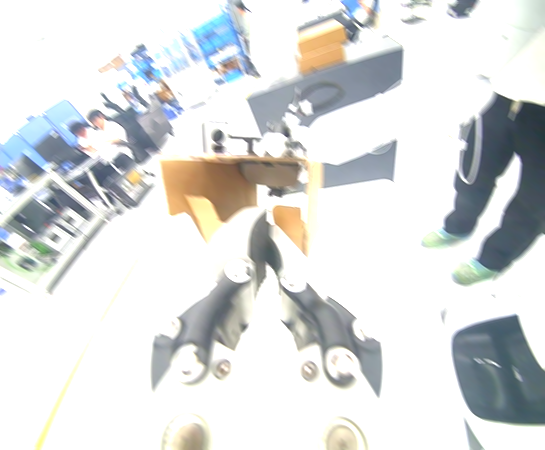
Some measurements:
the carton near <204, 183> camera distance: 0.5 ft
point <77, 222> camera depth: 8.0 ft
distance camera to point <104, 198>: 8.5 ft
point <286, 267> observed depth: 0.3 ft
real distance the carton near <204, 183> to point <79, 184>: 11.7 ft
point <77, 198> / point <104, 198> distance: 1.0 ft
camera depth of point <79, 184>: 8.7 ft
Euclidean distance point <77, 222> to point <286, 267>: 10.9 ft
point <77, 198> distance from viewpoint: 8.1 ft
